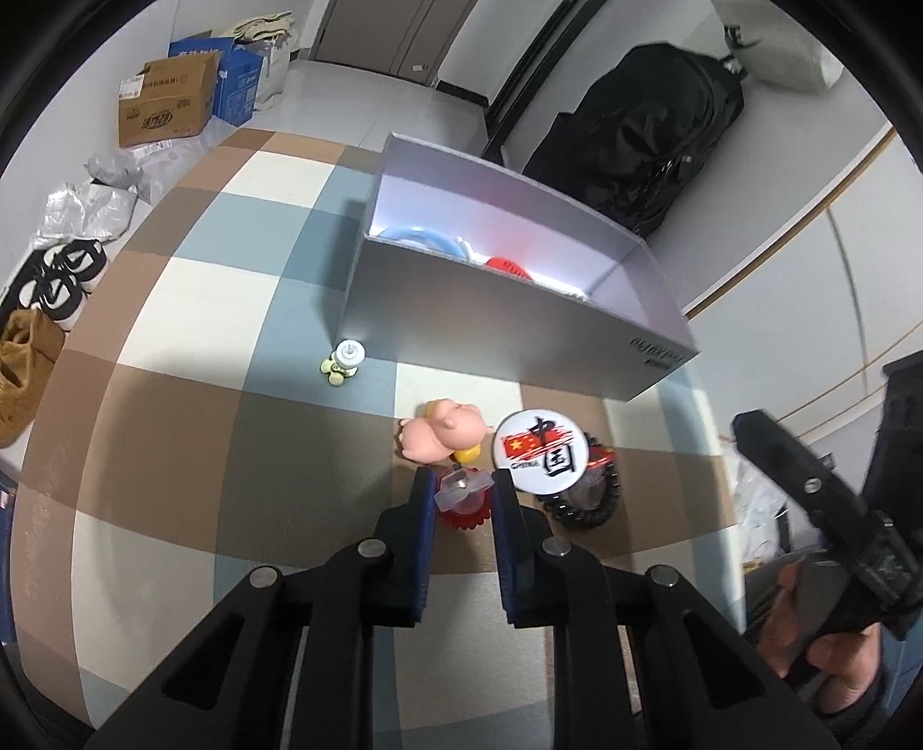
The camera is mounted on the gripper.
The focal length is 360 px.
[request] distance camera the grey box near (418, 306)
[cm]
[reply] 12.6cm
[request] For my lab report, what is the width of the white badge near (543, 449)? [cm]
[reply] 4.3cm
